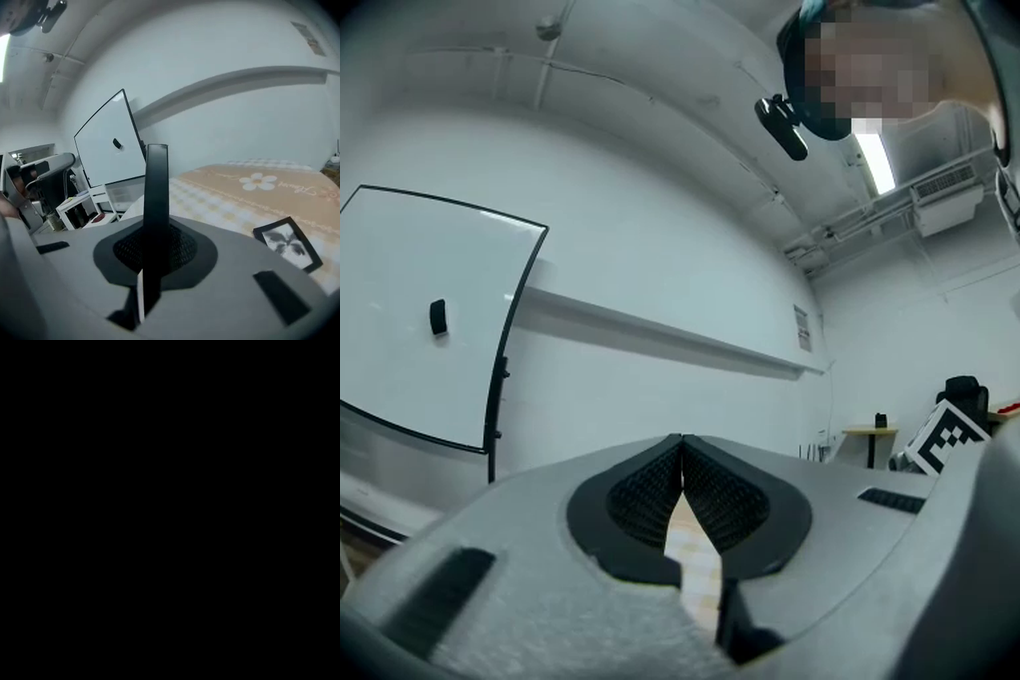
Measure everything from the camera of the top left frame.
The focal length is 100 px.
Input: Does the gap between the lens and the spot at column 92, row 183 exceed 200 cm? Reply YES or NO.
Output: NO
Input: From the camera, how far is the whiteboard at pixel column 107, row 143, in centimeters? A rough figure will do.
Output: roughly 91 cm
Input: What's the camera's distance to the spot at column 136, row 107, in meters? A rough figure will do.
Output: roughly 0.85 m
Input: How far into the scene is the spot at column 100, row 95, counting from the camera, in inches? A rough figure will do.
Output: roughly 36 in
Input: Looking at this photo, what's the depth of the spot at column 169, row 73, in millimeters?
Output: roughly 664 mm
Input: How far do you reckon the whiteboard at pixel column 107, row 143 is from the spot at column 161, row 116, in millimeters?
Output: roughly 631 mm
